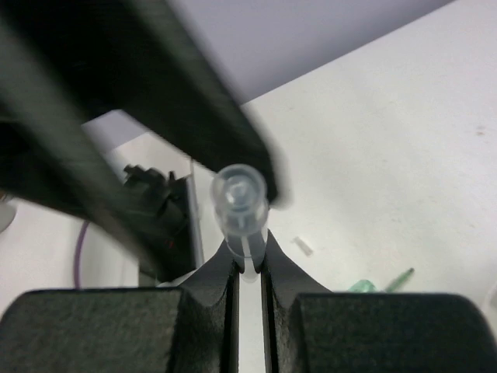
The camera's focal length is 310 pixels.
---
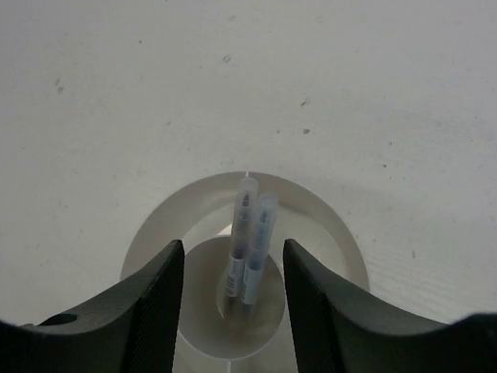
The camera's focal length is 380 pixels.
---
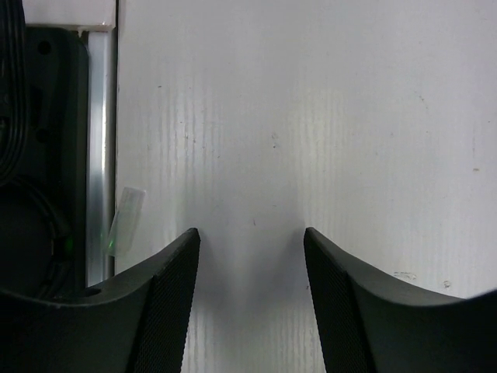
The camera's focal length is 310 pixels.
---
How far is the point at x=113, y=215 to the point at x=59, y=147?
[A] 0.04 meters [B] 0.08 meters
A
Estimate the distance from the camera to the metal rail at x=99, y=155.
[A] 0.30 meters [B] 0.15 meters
B
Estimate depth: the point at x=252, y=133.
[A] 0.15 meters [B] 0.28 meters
A
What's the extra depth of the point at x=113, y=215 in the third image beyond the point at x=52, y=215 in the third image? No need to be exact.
0.02 meters
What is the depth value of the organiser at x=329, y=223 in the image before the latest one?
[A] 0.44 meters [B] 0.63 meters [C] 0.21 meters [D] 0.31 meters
C
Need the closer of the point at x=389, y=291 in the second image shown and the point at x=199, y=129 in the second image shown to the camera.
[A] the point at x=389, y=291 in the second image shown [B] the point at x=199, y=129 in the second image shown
A
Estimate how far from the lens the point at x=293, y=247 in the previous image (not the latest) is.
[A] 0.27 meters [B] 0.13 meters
B
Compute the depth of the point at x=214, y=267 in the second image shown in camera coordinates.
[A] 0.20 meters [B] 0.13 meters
A
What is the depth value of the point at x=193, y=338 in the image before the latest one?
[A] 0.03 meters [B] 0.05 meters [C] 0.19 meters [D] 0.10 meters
C
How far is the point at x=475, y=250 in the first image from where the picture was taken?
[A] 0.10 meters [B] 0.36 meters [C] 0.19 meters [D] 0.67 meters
B
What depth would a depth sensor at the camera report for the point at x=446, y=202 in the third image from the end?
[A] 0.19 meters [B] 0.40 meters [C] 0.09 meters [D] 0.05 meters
B
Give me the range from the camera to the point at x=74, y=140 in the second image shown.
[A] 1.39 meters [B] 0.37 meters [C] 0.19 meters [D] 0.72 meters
B
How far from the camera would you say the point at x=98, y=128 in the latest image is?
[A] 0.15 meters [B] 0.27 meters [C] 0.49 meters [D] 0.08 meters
A
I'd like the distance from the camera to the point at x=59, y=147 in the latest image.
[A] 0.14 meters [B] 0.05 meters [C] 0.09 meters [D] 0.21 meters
A
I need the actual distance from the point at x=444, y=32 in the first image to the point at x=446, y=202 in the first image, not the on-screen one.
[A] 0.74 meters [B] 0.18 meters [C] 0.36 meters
C
